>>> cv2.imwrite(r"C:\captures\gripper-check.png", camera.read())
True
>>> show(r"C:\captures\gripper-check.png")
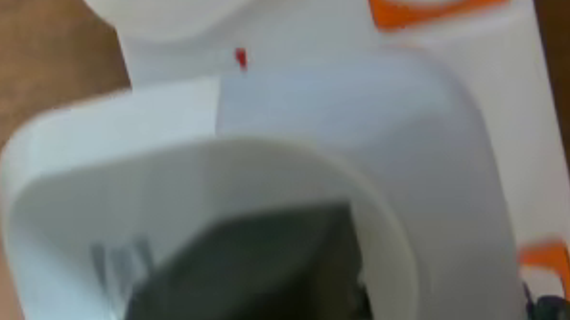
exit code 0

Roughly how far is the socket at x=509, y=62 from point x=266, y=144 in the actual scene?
1.9 inches

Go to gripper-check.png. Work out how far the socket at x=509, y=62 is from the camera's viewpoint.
4.0 inches

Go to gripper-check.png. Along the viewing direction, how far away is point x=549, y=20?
4.7 inches

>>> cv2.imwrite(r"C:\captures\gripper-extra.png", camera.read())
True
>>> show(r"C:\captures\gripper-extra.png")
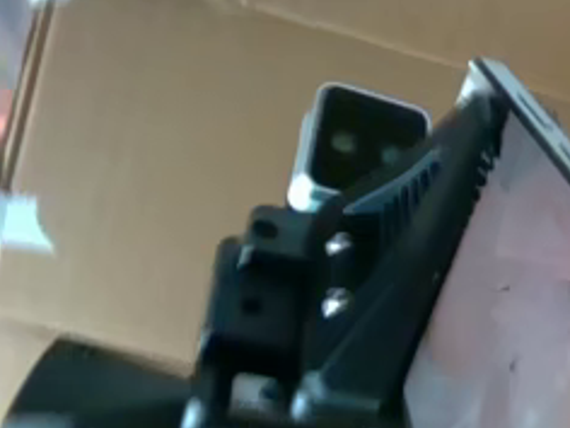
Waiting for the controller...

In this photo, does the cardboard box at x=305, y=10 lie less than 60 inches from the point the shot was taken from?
Yes

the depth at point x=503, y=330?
5.9 inches

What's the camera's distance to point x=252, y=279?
9.2 inches

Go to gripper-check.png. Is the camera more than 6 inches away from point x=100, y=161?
No

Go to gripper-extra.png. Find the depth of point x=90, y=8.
33.1 inches

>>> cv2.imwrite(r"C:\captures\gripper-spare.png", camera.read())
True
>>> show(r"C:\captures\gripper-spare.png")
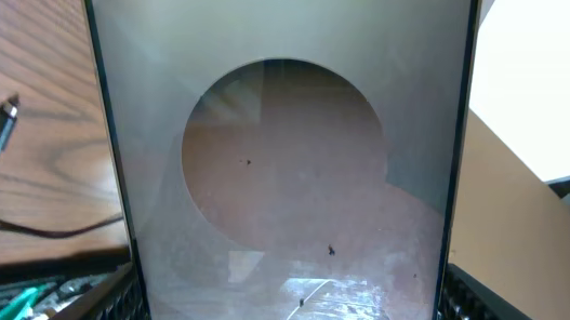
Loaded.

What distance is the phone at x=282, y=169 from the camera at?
3.0 inches

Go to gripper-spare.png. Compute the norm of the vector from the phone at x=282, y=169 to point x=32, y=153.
9.9 inches

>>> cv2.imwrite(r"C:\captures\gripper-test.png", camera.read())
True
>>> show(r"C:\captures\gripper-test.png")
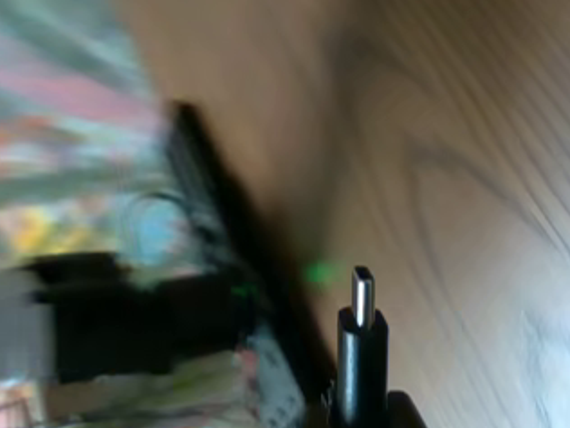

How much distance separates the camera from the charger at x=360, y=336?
3.4 inches

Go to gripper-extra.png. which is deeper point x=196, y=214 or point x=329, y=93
Point x=196, y=214

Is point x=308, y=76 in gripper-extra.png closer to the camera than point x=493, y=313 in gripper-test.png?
No

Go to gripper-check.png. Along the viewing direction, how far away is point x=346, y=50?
4.0 inches

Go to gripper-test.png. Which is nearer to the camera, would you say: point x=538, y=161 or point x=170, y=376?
Point x=538, y=161

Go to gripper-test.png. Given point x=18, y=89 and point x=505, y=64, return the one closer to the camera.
Point x=505, y=64

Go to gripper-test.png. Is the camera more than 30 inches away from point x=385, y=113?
No

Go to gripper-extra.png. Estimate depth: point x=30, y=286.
34.9 inches

